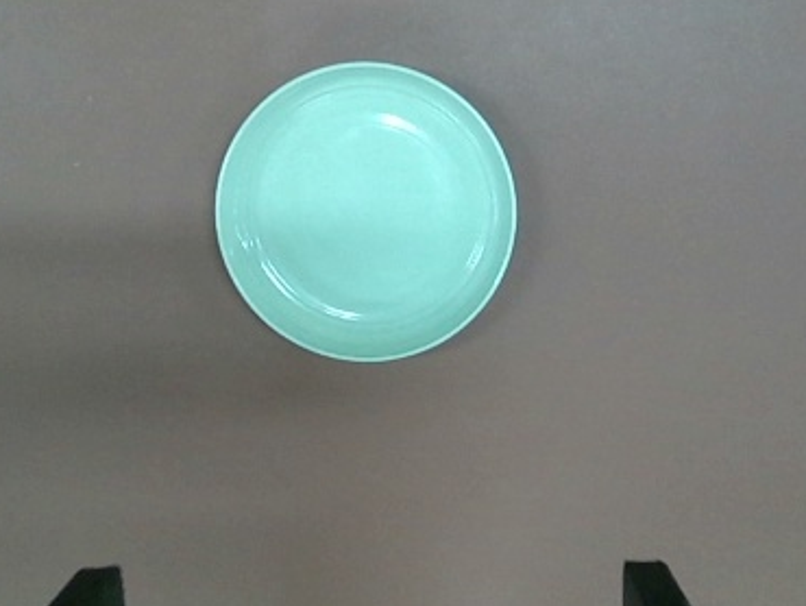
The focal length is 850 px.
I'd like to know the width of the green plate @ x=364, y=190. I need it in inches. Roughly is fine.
roughly 8 inches
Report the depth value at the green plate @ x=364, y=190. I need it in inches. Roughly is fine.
23 inches.
